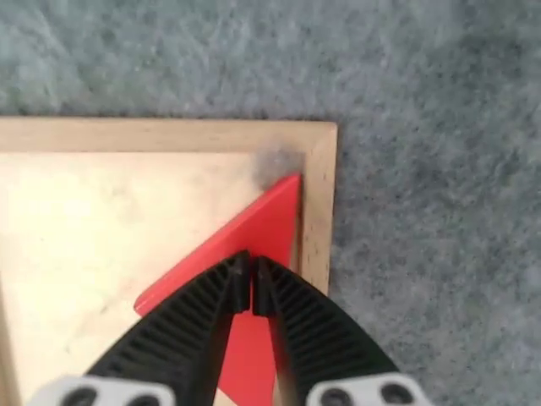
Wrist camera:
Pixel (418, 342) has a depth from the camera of 144 mm.
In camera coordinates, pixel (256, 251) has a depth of 126 mm.
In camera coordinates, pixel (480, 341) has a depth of 146 mm.
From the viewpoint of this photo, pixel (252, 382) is 136 mm away.
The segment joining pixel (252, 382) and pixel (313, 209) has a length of 65 mm.
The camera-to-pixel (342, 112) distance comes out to 120 mm.
